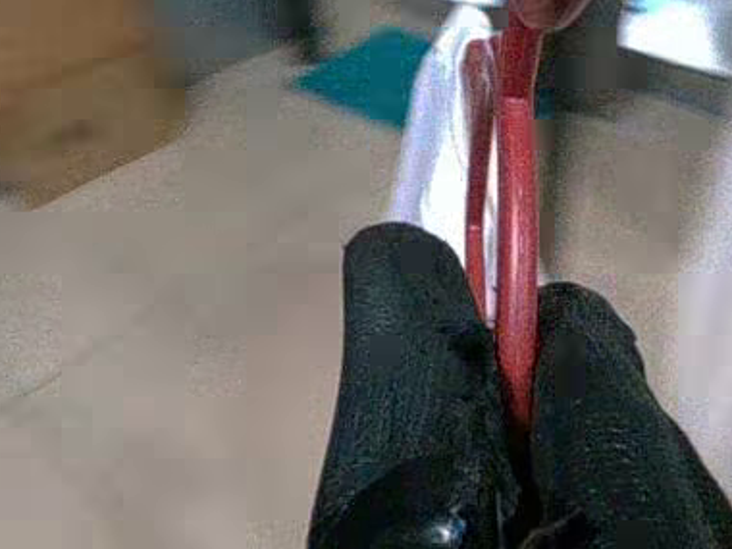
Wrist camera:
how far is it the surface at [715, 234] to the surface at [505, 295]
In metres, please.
Approximately 0.515 metres
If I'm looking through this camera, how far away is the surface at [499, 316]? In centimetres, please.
Approximately 7.6 centimetres
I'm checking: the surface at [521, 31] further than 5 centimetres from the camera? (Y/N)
Y
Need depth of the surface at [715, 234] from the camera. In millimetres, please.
Approximately 531 millimetres
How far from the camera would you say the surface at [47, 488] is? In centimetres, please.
Approximately 100.6 centimetres
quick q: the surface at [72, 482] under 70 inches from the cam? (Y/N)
Y
